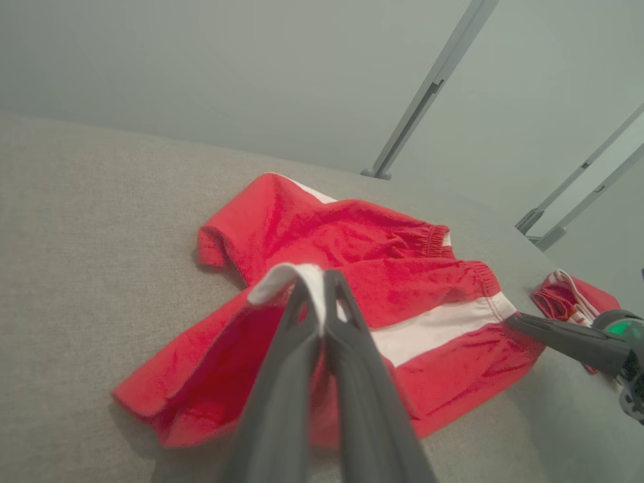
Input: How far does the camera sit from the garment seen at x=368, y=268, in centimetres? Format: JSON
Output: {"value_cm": 28.1}
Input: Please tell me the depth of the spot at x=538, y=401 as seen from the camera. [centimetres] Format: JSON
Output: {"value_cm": 29.5}
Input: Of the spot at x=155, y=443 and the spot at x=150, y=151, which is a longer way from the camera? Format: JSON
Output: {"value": "spot at x=150, y=151"}
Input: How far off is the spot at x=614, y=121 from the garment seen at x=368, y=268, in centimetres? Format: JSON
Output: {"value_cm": 145.5}
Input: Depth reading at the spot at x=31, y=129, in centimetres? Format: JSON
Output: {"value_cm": 27.8}
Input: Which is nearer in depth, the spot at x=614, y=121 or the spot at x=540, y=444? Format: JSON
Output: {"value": "spot at x=540, y=444"}
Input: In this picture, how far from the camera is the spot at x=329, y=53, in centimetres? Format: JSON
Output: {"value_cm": 65.0}
